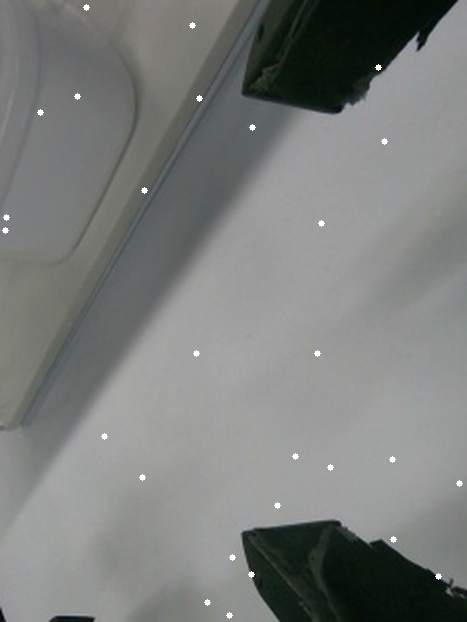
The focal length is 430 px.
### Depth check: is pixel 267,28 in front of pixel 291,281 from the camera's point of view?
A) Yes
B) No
A)

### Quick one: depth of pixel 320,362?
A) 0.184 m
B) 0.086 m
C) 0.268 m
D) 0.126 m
A)

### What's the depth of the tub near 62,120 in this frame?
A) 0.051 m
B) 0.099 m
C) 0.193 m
C)

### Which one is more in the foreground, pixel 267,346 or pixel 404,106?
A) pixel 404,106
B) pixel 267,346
A)

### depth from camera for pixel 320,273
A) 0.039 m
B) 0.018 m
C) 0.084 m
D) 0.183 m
D)

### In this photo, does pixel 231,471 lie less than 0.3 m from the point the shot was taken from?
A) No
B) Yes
B)

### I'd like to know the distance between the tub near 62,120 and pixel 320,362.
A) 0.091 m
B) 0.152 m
B)

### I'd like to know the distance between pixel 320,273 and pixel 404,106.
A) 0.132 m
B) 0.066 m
B)

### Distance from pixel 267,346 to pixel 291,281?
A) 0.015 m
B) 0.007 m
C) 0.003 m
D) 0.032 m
D)

